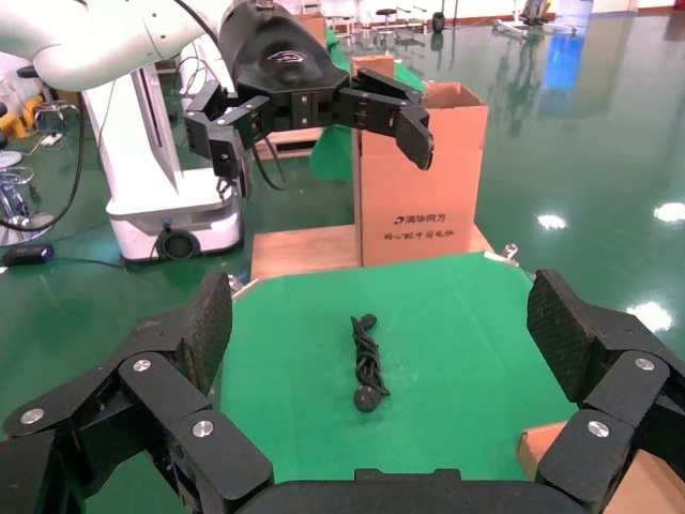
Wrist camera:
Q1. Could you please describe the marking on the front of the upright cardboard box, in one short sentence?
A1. It has dark printed lettering that includes Chinese characters.

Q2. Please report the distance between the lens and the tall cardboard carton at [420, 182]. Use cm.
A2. About 152 cm.

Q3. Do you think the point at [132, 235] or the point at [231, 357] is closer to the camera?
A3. The point at [231, 357].

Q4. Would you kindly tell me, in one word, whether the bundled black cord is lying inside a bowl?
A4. No

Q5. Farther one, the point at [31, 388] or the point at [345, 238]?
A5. The point at [345, 238].

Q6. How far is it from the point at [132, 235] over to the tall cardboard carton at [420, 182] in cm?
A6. About 150 cm.

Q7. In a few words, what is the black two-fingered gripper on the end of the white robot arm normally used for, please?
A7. Grasping and holding objects.

